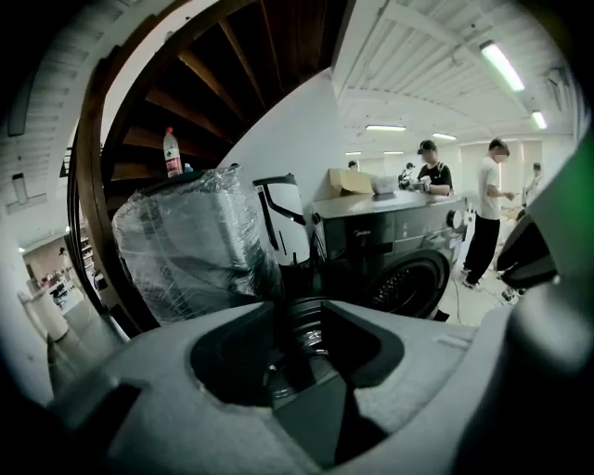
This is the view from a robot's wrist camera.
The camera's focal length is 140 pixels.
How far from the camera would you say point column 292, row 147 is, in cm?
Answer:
About 147.4 centimeters
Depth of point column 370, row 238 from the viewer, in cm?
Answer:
About 37.3 centimeters
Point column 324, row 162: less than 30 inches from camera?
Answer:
Nope
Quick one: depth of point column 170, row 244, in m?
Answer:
About 0.366 meters
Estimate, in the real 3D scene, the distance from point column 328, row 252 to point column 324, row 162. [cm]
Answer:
About 149.3 centimeters
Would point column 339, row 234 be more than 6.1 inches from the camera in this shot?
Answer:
Yep
